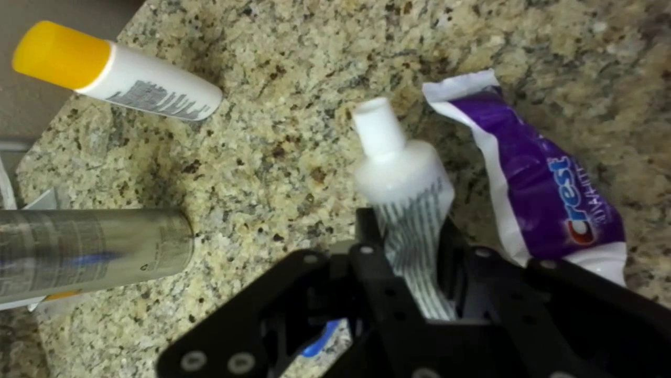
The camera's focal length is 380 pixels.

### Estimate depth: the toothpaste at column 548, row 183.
approximately 158 mm

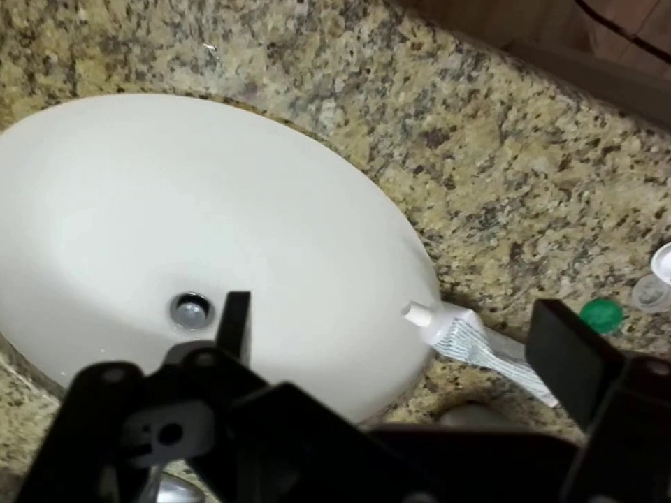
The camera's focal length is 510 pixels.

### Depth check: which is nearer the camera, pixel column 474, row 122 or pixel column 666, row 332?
pixel column 474, row 122

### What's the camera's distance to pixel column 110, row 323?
approximately 458 mm

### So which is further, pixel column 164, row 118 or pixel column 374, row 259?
pixel column 374, row 259

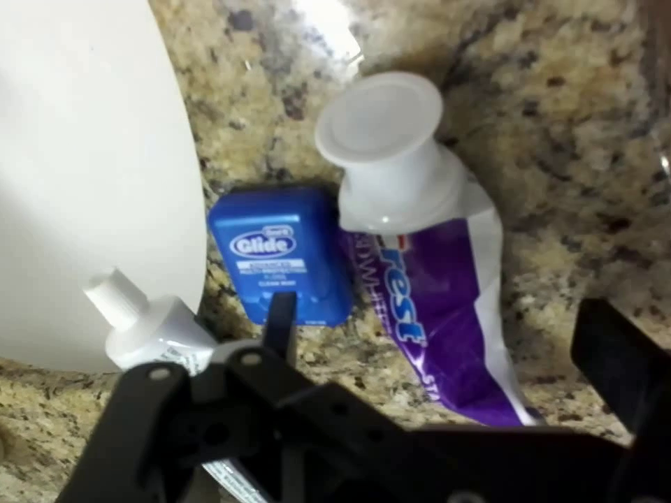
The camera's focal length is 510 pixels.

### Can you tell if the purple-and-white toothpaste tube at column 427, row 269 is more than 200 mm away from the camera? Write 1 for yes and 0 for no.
0

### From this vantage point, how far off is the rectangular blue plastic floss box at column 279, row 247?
approximately 168 mm

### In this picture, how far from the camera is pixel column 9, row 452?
approximately 368 mm

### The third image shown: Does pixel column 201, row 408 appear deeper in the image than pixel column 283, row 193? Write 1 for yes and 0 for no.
0

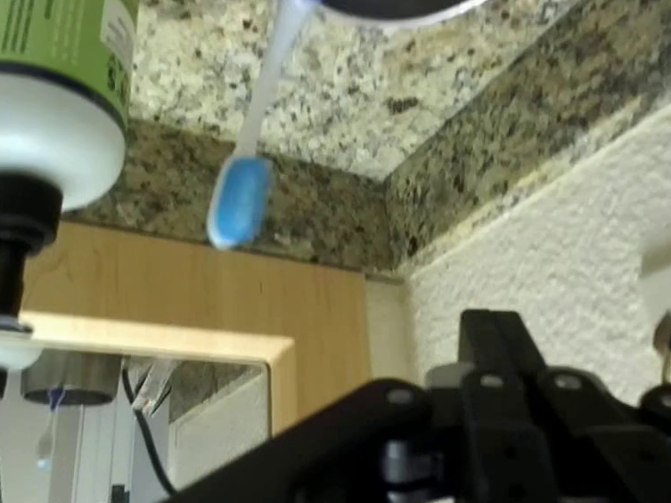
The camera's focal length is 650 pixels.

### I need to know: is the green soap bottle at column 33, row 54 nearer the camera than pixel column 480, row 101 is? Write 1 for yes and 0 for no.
1

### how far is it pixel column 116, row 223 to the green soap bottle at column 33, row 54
approximately 154 mm

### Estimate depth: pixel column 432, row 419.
approximately 117 mm

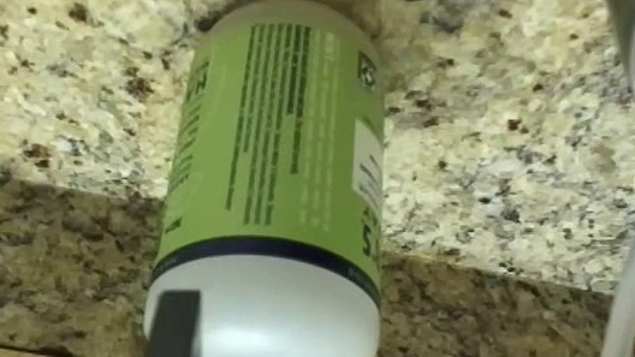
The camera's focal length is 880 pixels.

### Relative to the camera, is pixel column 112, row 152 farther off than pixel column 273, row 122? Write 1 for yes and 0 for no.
1

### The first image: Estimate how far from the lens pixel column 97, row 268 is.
approximately 224 mm

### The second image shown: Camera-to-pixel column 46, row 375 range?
approximately 482 mm

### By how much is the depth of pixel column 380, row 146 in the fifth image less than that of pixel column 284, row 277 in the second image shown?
157 mm

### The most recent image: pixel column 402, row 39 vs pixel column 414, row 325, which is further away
pixel column 414, row 325

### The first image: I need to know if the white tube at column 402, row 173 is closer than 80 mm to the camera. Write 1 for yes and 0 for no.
0

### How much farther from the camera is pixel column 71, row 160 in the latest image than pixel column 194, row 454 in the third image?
264 mm

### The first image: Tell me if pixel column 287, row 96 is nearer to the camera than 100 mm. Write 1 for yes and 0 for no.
0

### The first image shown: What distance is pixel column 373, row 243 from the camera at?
approximately 133 mm

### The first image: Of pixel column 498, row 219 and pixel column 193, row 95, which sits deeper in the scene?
pixel column 193, row 95

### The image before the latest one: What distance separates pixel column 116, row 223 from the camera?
approximately 378 mm

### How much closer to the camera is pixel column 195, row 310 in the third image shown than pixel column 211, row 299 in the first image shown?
55 mm

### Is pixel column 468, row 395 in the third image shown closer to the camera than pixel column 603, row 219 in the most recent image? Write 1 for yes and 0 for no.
1

